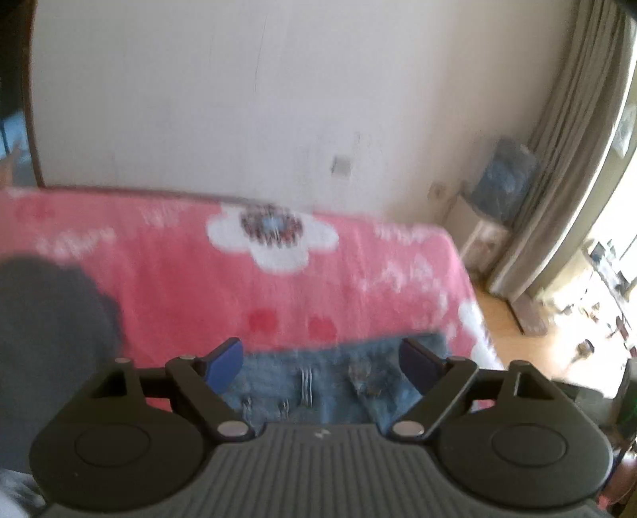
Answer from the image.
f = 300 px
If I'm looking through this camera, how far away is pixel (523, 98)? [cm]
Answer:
Its depth is about 101.2 cm.
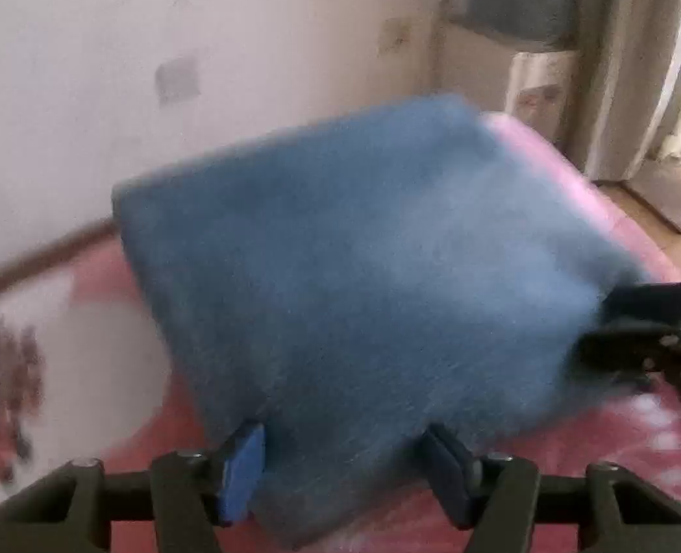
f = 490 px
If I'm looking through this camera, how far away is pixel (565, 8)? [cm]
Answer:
Its depth is about 89.2 cm.
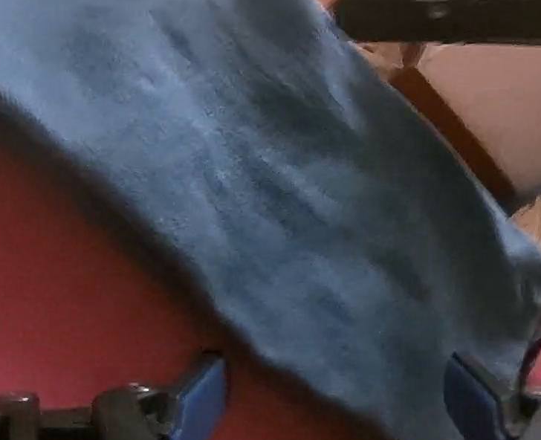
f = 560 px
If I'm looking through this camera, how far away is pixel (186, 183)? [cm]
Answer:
Its depth is about 16.6 cm.
